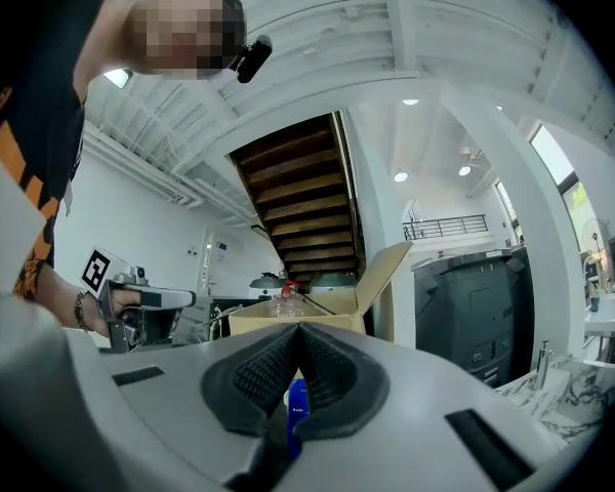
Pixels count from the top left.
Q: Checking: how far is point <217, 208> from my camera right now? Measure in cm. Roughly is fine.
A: 291 cm
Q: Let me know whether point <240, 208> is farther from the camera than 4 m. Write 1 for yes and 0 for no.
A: 0
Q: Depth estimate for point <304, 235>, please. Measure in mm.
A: 2421 mm
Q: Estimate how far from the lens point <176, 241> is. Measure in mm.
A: 2029 mm
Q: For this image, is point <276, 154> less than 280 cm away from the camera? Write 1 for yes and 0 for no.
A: 1
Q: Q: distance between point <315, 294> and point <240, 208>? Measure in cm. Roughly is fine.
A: 234 cm
